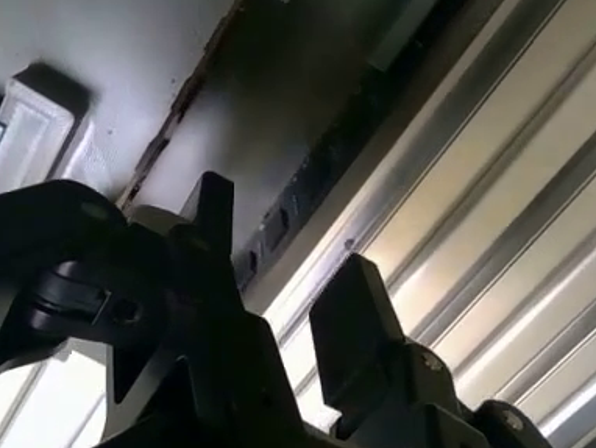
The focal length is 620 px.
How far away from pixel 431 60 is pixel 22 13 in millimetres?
97

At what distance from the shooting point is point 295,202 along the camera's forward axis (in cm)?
16.5

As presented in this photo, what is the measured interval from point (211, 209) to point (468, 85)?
0.080 m

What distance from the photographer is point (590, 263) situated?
0.190 m

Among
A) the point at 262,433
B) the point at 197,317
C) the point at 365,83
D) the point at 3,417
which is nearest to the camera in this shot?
the point at 262,433

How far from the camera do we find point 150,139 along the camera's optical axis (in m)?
0.161

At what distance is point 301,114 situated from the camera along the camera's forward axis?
0.160 meters

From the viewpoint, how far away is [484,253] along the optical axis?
0.187 meters

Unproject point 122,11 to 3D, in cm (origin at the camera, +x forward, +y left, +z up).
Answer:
(14.8, 4.2, 5.1)

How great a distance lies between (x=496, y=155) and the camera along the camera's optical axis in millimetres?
175

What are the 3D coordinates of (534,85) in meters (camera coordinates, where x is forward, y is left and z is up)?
(0.167, -0.061, 0.036)

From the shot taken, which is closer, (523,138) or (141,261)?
(141,261)

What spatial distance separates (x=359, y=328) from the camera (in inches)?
5.18

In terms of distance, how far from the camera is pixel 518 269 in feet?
0.623

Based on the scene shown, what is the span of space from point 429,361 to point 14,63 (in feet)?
0.400

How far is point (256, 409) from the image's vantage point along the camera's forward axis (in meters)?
0.077

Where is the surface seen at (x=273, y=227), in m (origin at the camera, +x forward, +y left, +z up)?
(0.170, 0.007, -0.001)

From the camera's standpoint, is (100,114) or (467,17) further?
(100,114)

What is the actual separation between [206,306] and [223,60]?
3.04 inches

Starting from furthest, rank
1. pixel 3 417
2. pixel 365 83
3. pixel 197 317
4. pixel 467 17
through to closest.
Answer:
1. pixel 3 417
2. pixel 365 83
3. pixel 467 17
4. pixel 197 317

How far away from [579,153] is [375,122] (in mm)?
66

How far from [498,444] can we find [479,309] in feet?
0.305

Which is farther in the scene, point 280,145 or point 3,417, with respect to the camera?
point 3,417
